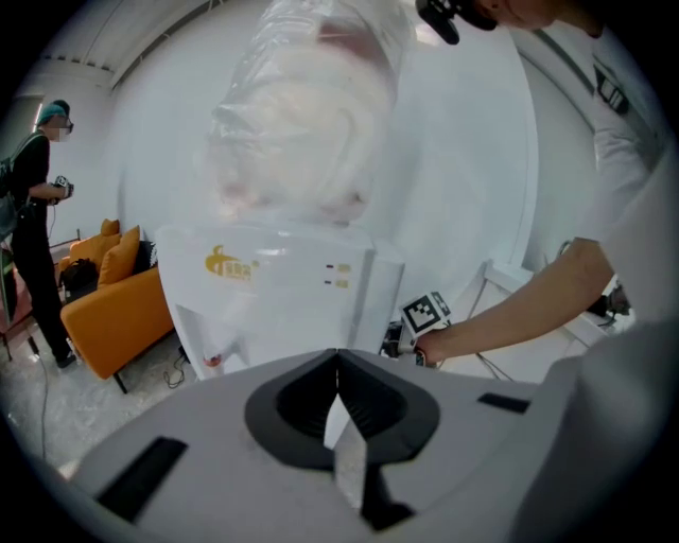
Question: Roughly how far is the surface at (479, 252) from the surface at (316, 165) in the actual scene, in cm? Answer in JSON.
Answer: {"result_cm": 67.7}

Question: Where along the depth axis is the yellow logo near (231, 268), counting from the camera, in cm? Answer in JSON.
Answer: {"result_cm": 12.7}

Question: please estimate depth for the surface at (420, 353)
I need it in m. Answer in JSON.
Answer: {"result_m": 0.261}

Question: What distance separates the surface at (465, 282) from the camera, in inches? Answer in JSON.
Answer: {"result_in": 22.0}

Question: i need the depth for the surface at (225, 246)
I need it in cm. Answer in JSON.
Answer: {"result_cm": 12.2}

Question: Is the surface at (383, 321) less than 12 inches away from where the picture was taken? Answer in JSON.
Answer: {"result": true}

